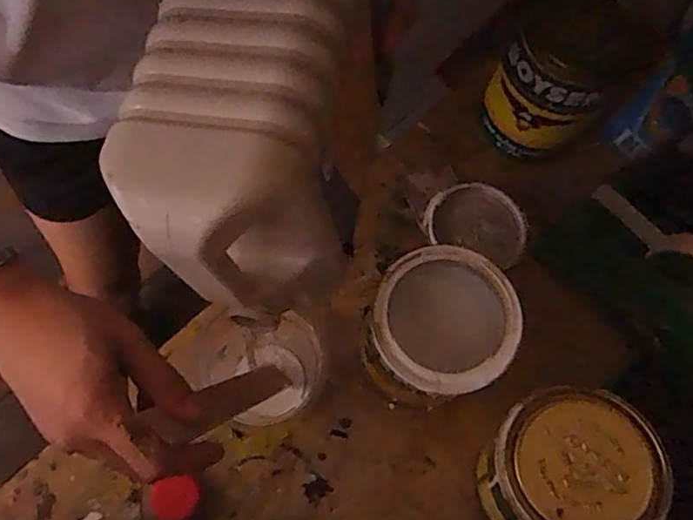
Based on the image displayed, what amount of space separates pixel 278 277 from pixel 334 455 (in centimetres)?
23.0

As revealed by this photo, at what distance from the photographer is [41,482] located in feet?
1.593

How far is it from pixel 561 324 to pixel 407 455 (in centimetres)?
18.1

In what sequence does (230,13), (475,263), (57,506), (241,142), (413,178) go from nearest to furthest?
(241,142) < (230,13) < (475,263) < (57,506) < (413,178)

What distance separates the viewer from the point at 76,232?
659mm

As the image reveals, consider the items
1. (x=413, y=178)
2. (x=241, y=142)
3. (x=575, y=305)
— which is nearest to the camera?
(x=241, y=142)

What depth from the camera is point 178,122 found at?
27.5 centimetres

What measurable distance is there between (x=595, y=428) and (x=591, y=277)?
0.539 feet

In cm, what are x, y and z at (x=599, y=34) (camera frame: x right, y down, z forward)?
(22.1, -19.8, 53.5)

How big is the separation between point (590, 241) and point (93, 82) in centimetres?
40.7

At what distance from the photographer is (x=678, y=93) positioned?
0.502 meters

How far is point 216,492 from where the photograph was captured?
493mm

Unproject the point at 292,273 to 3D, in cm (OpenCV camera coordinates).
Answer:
(-3.1, 0.8, 34.5)

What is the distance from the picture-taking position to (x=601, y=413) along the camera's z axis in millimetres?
399

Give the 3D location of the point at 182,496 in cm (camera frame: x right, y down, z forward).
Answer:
(-13.4, 19.4, 48.7)

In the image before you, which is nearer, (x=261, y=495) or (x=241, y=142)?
(x=241, y=142)

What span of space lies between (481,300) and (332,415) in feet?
0.531

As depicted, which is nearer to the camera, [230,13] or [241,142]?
[241,142]

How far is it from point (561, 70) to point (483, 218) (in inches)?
5.83

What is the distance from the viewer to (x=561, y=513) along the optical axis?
0.373m

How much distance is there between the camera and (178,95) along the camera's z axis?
28.7 cm

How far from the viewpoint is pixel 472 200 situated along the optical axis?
581 mm

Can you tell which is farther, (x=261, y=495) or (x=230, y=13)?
(x=261, y=495)
